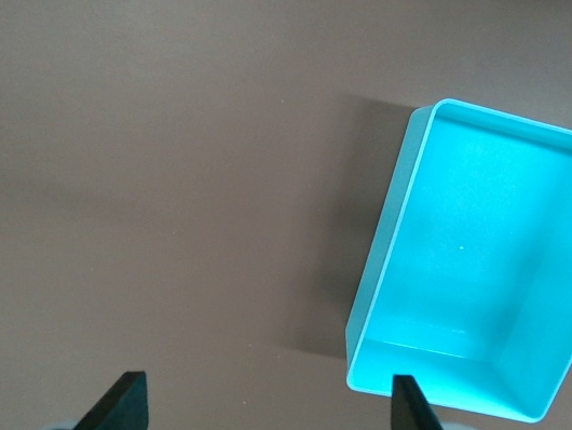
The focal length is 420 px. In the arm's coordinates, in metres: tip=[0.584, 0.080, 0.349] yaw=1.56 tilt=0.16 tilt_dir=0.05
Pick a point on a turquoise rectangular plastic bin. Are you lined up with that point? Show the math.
Turquoise rectangular plastic bin: pixel (509, 222)
Where the gripper would land: (285, 200)
Offset right in the picture ≈ 0.278 m
Offset up in the picture ≈ -0.030 m
Picture right, in the arm's axes = (cos(yaw), sin(yaw)) = (cos(1.56), sin(1.56)) = (0.011, 1.000)
Picture up, in the arm's axes = (-sin(yaw), cos(yaw)) = (-1.000, 0.011)
Move = offset right × picture right + offset up × picture up = 0.278 × (0.011, 1.000) + (-0.030) × (-1.000, 0.011) = (0.033, 0.278) m
Goal = tip + move = (0.584, 0.080) + (0.033, 0.278) = (0.617, 0.358) m
Distance to move = √(0.033² + 0.278²) = 0.280 m
Lined up (within 0.02 m)? 0.280 ≥ 0.02, so no
